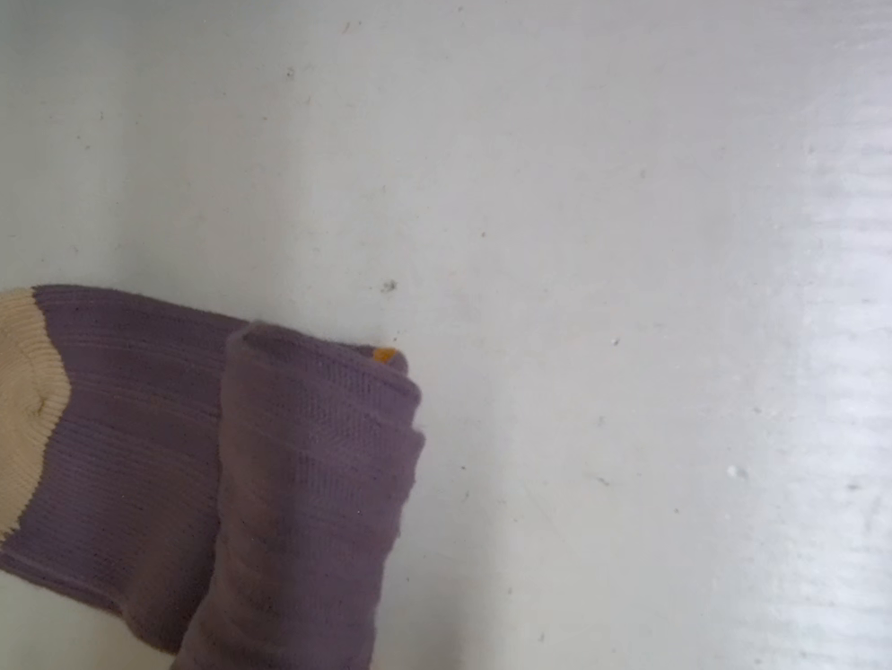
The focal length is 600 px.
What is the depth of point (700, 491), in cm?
14.3
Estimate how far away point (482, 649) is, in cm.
15.8
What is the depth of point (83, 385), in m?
0.180
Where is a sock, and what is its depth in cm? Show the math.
Pixel: (54, 409)
Endpoints: (29, 580), (98, 288)
Apparent size = √((98 − 29)² + (580 − 288)²) = 300 px
True size ≈ 8.7 cm
Distance from the camera = focal length × true size / apparent size = 600 × 8.7 / 300 = 17.4 cm
